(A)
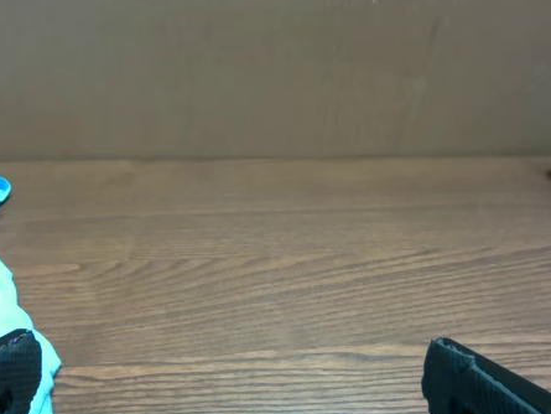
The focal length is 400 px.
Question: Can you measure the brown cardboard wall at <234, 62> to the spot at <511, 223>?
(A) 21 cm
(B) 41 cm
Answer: B

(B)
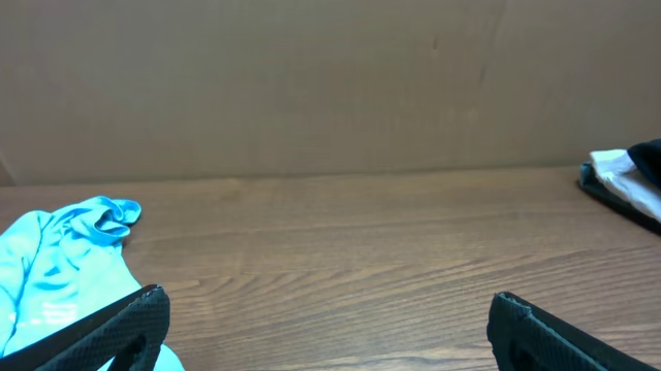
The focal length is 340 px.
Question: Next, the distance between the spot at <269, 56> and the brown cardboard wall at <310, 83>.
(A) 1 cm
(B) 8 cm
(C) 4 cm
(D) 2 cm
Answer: B

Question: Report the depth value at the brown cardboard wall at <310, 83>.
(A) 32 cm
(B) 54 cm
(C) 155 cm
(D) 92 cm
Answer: B

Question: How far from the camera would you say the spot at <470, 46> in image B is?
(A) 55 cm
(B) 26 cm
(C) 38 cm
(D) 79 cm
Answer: A

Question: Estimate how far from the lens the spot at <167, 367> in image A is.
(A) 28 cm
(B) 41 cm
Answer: A

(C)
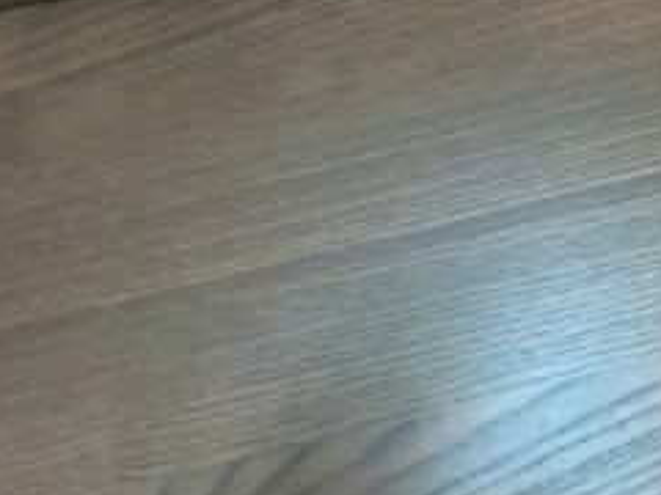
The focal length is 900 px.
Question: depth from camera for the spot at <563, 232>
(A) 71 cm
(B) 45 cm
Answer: B

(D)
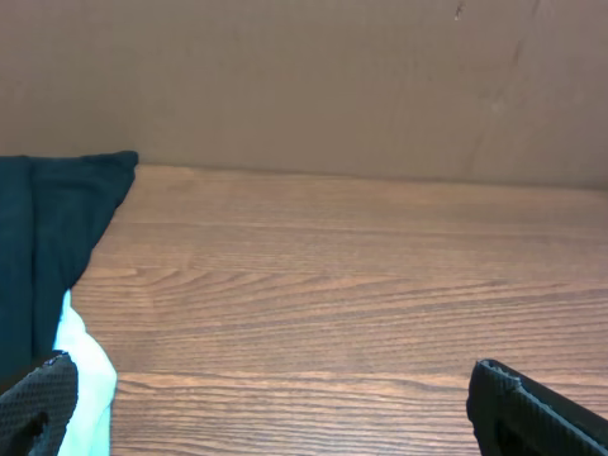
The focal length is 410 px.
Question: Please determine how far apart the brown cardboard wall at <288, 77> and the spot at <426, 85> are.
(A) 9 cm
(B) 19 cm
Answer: B

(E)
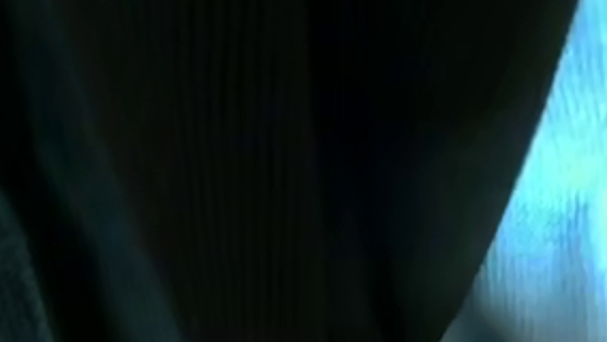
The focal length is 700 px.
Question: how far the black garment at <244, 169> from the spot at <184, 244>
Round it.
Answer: 1 cm.

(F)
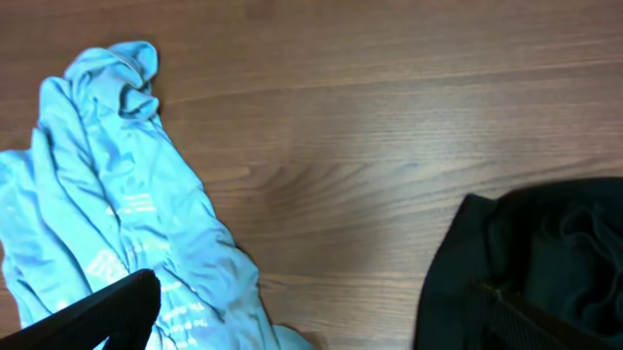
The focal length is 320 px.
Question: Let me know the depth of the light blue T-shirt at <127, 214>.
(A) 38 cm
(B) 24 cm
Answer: A

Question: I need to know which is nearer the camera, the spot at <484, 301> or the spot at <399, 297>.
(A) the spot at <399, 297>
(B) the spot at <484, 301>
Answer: B

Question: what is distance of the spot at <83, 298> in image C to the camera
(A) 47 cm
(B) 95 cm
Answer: A

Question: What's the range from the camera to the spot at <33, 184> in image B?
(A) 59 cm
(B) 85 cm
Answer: A

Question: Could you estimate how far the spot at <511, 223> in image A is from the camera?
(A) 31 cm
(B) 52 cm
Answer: B

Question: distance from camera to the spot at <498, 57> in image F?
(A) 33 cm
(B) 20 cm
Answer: A

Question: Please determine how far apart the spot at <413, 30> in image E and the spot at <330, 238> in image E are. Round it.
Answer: 2 cm.

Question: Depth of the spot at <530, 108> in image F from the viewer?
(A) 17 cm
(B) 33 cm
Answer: B

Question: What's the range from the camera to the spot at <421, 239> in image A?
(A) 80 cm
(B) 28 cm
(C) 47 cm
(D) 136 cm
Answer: C

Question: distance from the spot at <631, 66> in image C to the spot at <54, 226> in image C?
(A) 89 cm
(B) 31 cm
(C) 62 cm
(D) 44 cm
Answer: B

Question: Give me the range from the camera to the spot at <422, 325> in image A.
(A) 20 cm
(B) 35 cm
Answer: B

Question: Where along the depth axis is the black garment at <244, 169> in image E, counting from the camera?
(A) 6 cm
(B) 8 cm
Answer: A

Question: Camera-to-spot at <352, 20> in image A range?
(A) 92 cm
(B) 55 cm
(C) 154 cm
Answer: B

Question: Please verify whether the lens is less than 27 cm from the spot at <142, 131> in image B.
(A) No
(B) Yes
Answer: A

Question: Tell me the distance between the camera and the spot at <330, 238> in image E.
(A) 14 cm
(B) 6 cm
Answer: B

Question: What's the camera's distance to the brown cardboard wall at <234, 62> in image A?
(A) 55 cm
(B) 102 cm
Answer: A

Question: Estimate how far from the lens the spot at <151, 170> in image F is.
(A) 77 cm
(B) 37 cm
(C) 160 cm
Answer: B

